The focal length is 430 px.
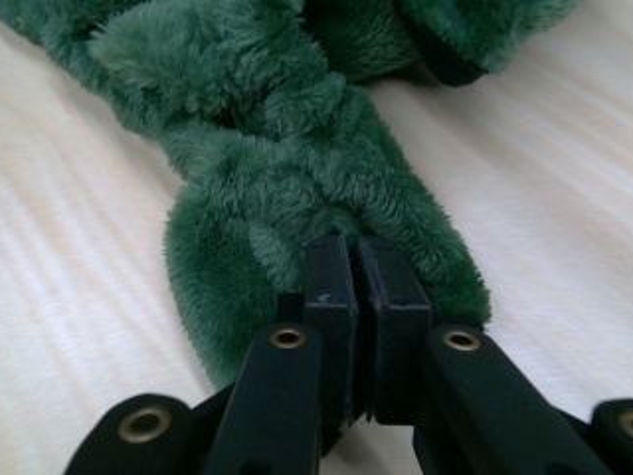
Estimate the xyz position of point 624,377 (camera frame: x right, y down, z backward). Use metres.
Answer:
(0.075, 0.034, -0.107)

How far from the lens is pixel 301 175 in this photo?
0.10m

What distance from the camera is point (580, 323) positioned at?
11.2 centimetres

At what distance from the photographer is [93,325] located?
4.54 inches

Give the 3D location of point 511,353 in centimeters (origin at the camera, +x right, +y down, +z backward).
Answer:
(4.9, 2.9, -10.9)

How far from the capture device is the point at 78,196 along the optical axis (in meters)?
0.13

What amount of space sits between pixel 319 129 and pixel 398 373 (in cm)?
6.0

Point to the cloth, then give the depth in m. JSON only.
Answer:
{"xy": [264, 127], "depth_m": 0.107}

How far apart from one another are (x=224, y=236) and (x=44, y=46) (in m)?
0.11

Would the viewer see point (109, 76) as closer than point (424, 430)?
No

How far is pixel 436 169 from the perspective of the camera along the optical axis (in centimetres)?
12.9

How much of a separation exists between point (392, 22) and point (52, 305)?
12.8 centimetres

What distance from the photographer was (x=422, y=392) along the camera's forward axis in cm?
7.2

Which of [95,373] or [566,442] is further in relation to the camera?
[95,373]

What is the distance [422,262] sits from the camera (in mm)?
91

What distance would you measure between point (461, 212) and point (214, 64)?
0.08 meters

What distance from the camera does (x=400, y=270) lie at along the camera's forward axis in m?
0.08

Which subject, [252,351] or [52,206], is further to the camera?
[52,206]
